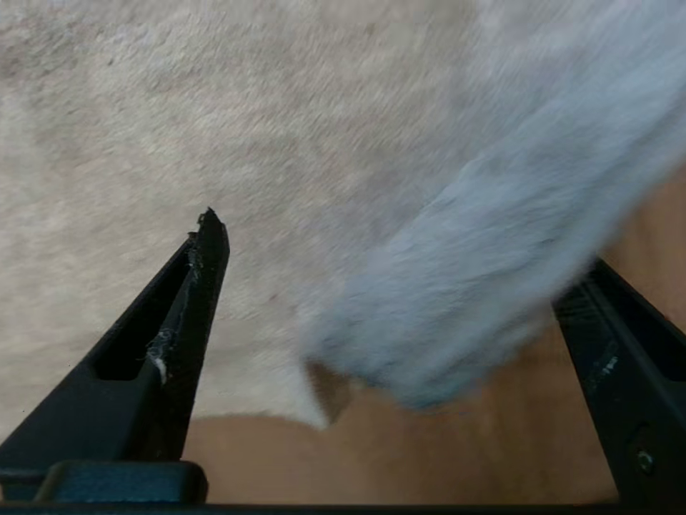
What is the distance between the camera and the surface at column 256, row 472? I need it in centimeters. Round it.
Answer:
49 cm
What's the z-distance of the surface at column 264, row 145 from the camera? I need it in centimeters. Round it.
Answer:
31 cm
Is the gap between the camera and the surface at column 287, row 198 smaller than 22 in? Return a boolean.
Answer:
True
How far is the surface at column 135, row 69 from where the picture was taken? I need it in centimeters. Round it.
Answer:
29 cm
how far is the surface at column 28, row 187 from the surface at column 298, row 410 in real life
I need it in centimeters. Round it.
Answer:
29 cm
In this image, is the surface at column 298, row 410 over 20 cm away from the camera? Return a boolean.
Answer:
True
